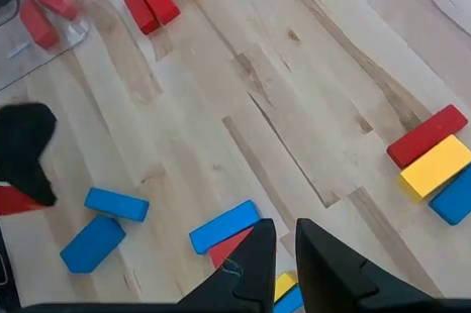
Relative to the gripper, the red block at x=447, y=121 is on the right.
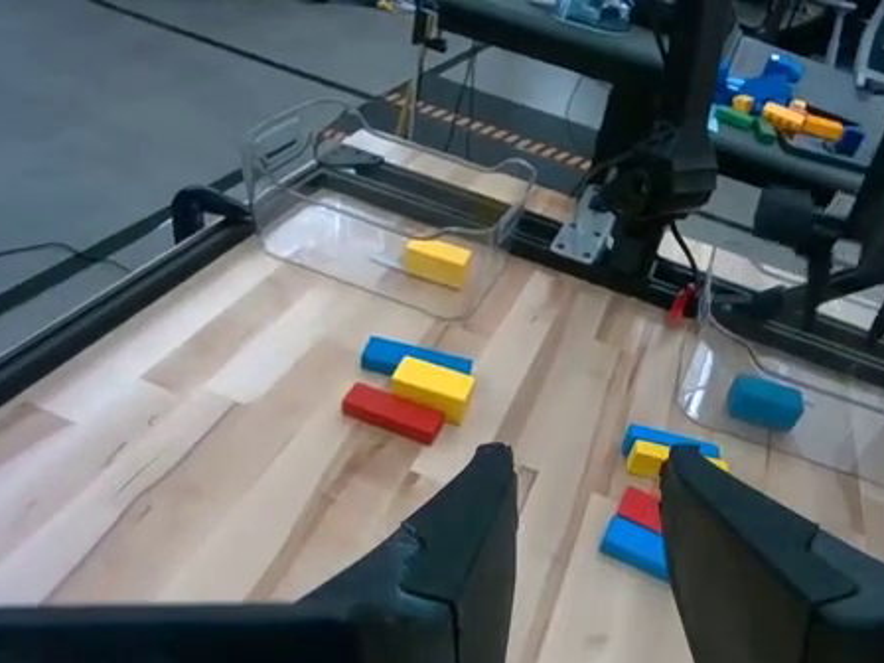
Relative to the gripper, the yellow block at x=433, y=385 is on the left.
